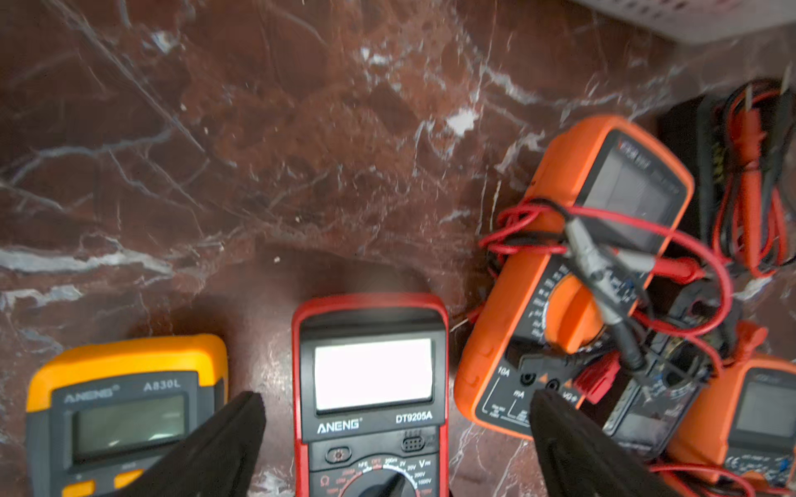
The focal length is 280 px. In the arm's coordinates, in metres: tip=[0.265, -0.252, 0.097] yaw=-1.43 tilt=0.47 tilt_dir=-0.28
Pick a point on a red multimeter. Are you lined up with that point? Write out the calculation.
Red multimeter: at (369, 340)
Spot straight below the gripper: (375, 344)
Offset right in the picture ≈ -0.004 m
Offset up in the picture ≈ 0.003 m
Picture right, in the arm's axes = (cos(yaw), sin(yaw)) = (cos(-1.43), sin(-1.43)) = (0.140, -0.990)
Picture up, in the arm's axes = (-sin(yaw), cos(yaw)) = (0.990, 0.140)
Move = offset right × picture right + offset up × picture up = -0.004 × (0.140, -0.990) + 0.003 × (0.990, 0.140) = (0.002, 0.004) m
Goal = tip + move = (0.265, -0.252) + (0.002, 0.004) = (0.267, -0.248) m
Distance to move = √(0.002² + 0.004²) = 0.004 m
Lined up (within 0.02 m)? 0.004 < 0.02, so yes
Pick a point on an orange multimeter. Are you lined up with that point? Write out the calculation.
Orange multimeter: at (606, 166)
Spot straight below the gripper: (375, 344)
Offset right in the picture ≈ 0.115 m
Offset up in the picture ≈ 0.086 m
Picture right, in the arm's axes = (cos(yaw), sin(yaw)) = (cos(-1.43), sin(-1.43)) = (0.140, -0.990)
Picture up, in the arm's axes = (-sin(yaw), cos(yaw)) = (0.990, 0.140)
Move = offset right × picture right + offset up × picture up = 0.115 × (0.140, -0.990) + 0.086 × (0.990, 0.140) = (0.101, -0.102) m
Goal = tip + move = (0.265, -0.252) + (0.101, -0.102) = (0.366, -0.354) m
Distance to move = √(0.101² + (-0.102)²) = 0.144 m
Lined up (within 0.02 m)? 0.144 ≥ 0.02, so no
